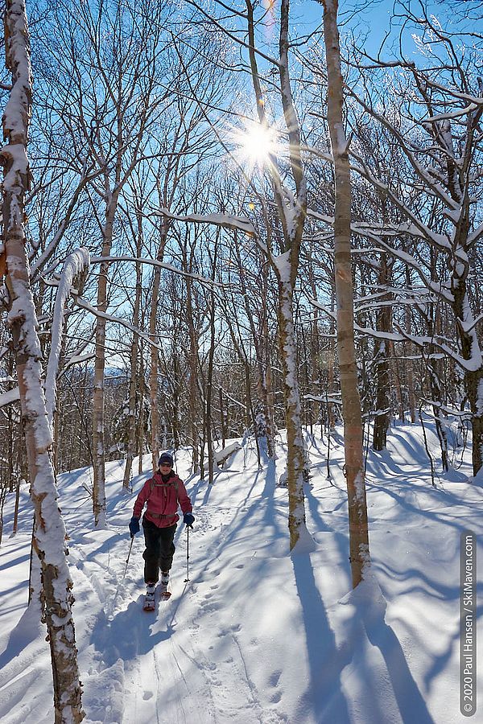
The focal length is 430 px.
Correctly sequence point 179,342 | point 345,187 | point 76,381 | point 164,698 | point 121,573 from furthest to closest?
point 76,381, point 179,342, point 121,573, point 345,187, point 164,698

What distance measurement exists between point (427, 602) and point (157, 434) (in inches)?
386

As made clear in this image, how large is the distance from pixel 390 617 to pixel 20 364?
3.31m

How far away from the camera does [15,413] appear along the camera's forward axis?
27.2ft

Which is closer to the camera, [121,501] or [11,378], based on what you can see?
[11,378]

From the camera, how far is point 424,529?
4.97m

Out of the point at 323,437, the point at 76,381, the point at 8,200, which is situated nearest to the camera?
the point at 8,200

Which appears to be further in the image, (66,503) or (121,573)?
(66,503)

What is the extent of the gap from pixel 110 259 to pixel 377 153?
21.2ft

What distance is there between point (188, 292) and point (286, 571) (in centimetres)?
1084

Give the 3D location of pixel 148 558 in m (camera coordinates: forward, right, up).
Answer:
(5.27, -1.15, -2.43)

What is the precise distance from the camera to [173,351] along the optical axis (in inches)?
787

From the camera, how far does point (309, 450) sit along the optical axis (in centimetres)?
1586

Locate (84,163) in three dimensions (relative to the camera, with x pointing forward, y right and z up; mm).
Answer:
(5559, -2047, 2581)

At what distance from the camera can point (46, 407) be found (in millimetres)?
2463

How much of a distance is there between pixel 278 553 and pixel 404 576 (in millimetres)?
2047

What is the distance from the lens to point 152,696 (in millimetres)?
3232

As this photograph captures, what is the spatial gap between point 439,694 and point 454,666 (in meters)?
0.24

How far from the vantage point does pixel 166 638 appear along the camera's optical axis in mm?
4117

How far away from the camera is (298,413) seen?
19.6ft

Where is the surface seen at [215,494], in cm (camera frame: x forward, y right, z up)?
(1176, -72, -364)

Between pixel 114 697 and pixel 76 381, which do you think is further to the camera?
pixel 76 381

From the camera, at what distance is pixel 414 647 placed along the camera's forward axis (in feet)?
9.78
